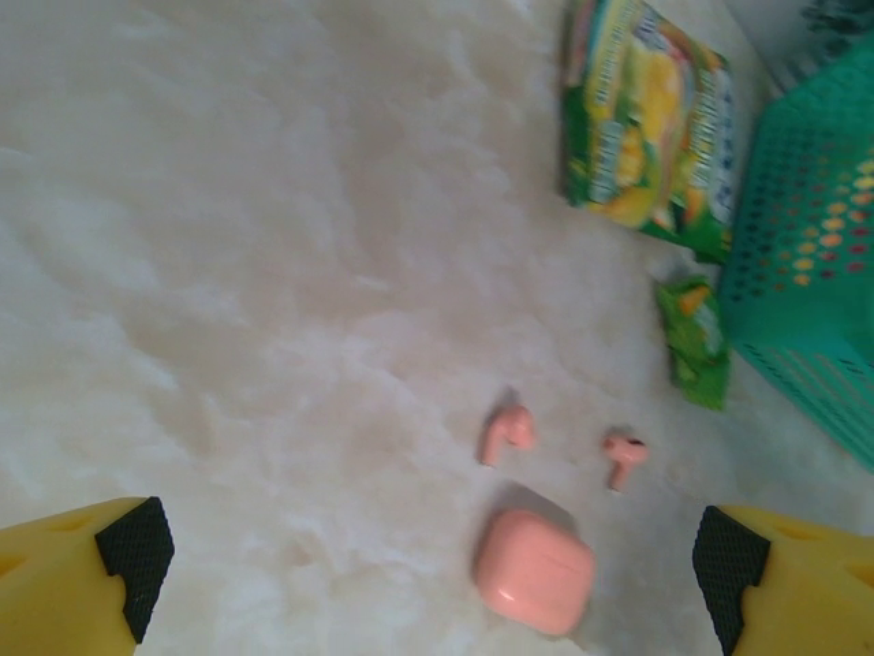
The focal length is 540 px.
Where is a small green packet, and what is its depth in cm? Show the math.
Pixel: (695, 336)
Opposite edges: (684, 279), (709, 407)
Size in pixels = sqrt((709 - 684)^2 + (407 - 279)^2) = 130 px
True size ≈ 7.6 cm
Distance from the camera = focal length * true size / size in pixels = 540 * 7.6 / 130 = 31.6 cm
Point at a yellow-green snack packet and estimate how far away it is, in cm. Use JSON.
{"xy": [654, 123], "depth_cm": 28.8}
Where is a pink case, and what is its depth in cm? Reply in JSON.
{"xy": [533, 570], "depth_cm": 23.0}
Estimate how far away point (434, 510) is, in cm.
23.0
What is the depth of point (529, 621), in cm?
23.3
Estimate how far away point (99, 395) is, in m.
0.17
